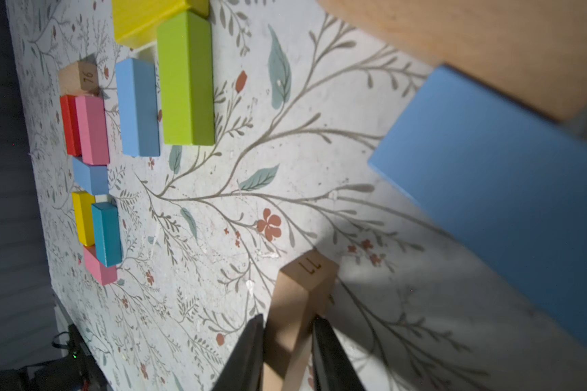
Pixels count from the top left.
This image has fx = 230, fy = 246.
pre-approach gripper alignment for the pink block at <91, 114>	192 mm left / 59 mm up
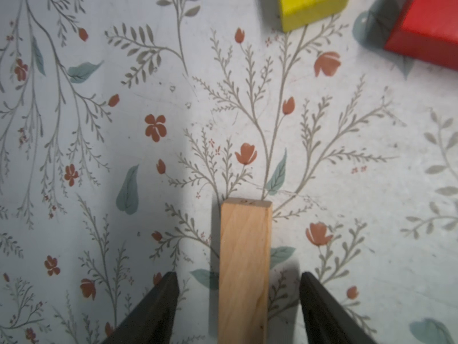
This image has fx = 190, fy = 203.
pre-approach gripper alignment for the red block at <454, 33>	77 mm right / 98 mm up
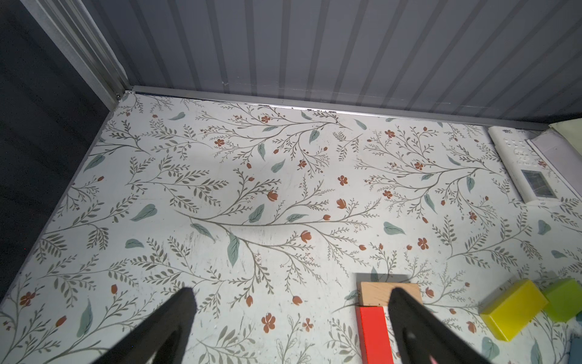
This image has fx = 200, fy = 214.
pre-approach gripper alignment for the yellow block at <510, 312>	271 mm right / 161 mm down
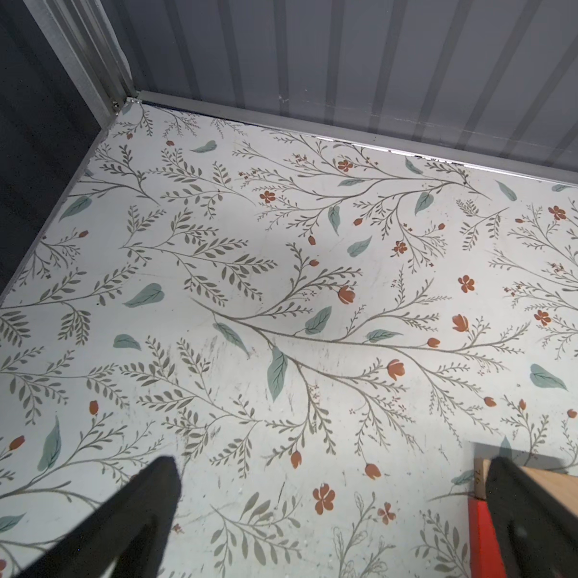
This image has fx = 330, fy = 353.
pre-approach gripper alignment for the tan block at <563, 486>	168 mm right / 136 mm down
